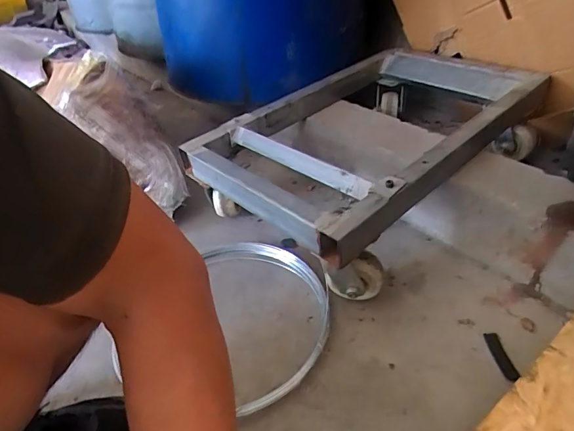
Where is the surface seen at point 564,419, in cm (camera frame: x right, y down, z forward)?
(28.7, 21.0, 42.9)

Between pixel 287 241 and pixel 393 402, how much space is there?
1.209 feet

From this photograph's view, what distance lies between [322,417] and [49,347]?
1.353 ft

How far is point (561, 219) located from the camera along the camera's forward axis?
644mm

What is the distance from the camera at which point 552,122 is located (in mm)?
958

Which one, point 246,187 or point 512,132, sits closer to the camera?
point 246,187

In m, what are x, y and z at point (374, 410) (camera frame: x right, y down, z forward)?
(0.122, 0.273, 0.581)

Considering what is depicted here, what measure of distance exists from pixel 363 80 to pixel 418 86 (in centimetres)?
14.0

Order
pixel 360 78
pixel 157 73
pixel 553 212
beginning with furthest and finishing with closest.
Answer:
pixel 157 73 > pixel 360 78 > pixel 553 212

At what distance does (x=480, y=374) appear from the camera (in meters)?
0.600

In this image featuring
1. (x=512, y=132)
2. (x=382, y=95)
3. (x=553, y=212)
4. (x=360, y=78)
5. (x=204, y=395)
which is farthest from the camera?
(x=382, y=95)

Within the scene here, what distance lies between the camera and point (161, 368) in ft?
0.870

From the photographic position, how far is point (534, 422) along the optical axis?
42.8 cm

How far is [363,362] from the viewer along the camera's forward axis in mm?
641

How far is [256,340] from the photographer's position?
682 mm

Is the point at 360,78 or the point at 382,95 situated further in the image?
the point at 382,95

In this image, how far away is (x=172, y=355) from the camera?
263 millimetres

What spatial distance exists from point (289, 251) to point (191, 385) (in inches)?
22.24

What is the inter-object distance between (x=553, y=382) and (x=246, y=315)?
0.454 metres

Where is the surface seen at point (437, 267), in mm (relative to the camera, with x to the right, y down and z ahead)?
(282, 97, 780)

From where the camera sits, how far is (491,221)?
28.61 inches

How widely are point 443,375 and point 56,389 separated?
0.590 metres

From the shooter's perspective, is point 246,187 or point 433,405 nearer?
point 433,405
